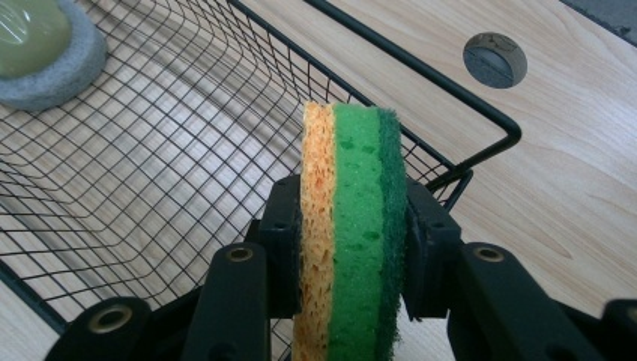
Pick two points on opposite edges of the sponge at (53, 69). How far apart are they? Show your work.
Real size: about 6.9 cm
Edge pixels: (26, 109), (89, 21)
Size in the image = sqrt((89 - 26)^2 + (109 - 21)^2) = 108 px
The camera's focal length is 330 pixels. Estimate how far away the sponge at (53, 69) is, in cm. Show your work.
Distance = focal length * real size / size in the image = 330 * 6.9 / 108 = 21.1 cm
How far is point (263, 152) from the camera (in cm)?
21.5
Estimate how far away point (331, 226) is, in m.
0.078
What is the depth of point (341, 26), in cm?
24.6
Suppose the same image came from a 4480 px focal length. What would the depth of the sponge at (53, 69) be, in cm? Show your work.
Distance = focal length * real size / size in the image = 4480 * 6.9 / 108 = 286.2 cm
